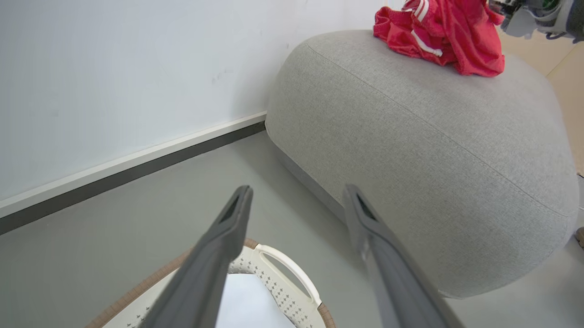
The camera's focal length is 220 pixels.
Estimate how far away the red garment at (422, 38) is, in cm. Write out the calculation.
True size ≈ 19.5 cm
Opposite edges: (380, 38), (498, 38)
Size in pixels = 498 − 380 = 118 px
Distance = focal length × true size / size in pixels = 220 × 19.5 / 118 = 36.4 cm
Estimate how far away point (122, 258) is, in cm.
39.8
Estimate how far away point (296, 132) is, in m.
0.469
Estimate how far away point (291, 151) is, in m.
0.503
